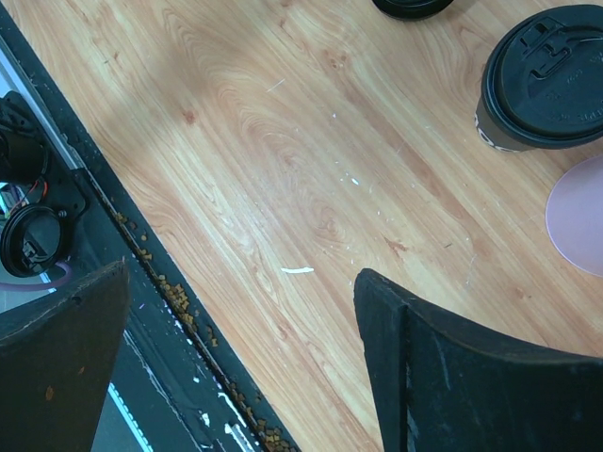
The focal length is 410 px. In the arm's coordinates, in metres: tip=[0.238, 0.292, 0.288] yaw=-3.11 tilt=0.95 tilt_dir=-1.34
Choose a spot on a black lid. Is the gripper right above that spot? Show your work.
Black lid: at (567, 68)
Where the gripper would land: (329, 253)
Error right in the picture ≈ 0.166 m
Error up in the picture ≈ 0.119 m
Picture right, in the arm's axes = (cos(yaw), sin(yaw)) = (cos(-3.11), sin(-3.11)) = (-1.000, -0.032)
Picture up, in the arm's axes = (-sin(yaw), cos(yaw)) = (0.032, -1.000)
Move = error right × picture right + error up × picture up = 0.166 × (-1.000, -0.032) + 0.119 × (0.032, -1.000) = (-0.162, -0.124) m
Target = tip + move = (0.238, 0.292) + (-0.162, -0.124) = (0.076, 0.168) m
Length of the move = √((-0.162)² + (-0.124)²) = 0.204 m
Lined up (within 0.02 m)? 0.204 ≥ 0.02, so no
